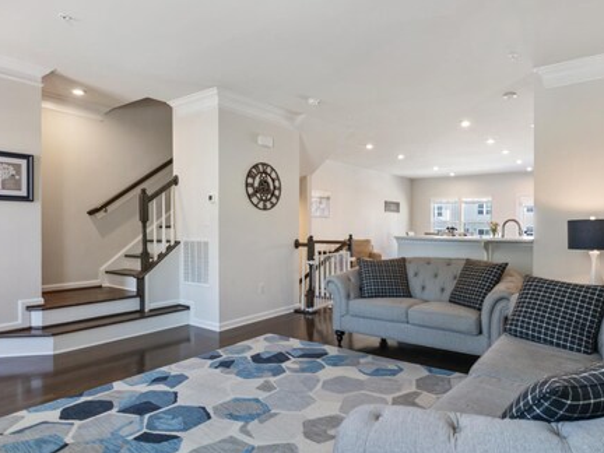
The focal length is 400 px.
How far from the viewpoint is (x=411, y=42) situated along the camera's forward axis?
3356 mm

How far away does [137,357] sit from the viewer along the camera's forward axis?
155 inches

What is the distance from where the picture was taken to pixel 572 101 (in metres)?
3.68

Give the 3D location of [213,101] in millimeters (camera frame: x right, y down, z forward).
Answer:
(-1022, -1483, 4909)

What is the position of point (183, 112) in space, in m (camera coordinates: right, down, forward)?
(-1.46, -1.44, 5.28)

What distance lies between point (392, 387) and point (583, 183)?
2.67 m

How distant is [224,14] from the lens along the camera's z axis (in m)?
3.08

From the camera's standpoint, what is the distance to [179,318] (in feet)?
16.8

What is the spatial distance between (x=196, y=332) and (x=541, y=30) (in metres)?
4.55

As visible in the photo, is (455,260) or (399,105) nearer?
(455,260)

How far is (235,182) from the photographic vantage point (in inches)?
200

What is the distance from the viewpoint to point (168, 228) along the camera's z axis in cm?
590

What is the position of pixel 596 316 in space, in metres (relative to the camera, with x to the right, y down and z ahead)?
(1.86, 0.57, 2.35)

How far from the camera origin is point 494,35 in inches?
124

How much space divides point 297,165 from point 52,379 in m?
3.83

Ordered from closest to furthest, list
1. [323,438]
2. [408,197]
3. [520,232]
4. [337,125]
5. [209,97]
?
[323,438] < [209,97] < [337,125] < [520,232] < [408,197]

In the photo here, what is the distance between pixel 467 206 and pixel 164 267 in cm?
966

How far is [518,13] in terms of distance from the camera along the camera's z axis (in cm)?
281

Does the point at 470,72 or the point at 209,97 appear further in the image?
the point at 209,97

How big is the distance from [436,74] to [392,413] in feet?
12.6

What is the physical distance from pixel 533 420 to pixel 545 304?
1.88 m

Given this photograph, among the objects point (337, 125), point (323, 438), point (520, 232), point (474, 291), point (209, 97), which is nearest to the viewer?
point (323, 438)

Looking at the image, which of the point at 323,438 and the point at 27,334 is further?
the point at 27,334
